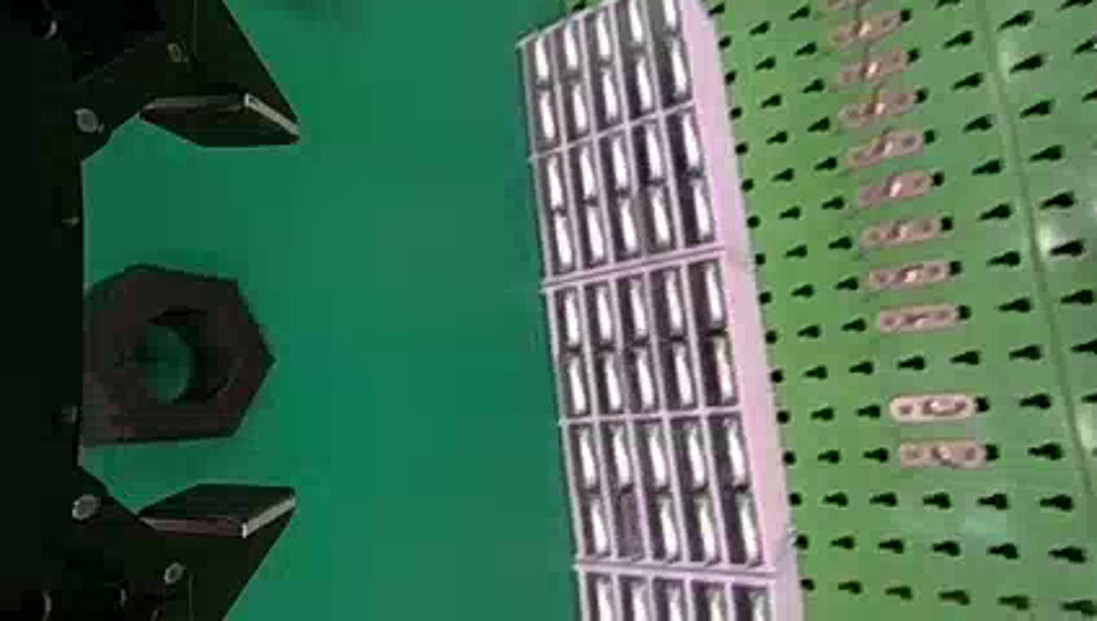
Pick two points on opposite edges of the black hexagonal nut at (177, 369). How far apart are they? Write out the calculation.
Actual span ≈ 8.3 cm
Opposite edges: (177, 272), (177, 438)
Span in pixels = 438 − 272 = 166 px
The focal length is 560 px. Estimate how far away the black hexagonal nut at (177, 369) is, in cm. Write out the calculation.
Depth = focal length × actual span ÷ span in pixels = 560 × 8.3 ÷ 166 = 28.0 cm
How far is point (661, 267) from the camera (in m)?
0.613
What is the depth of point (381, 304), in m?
0.463
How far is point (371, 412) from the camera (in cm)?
43.8
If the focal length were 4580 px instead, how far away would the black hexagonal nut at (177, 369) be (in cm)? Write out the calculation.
Depth = focal length × actual span ÷ span in pixels = 4580 × 8.3 ÷ 166 = 229.0 cm
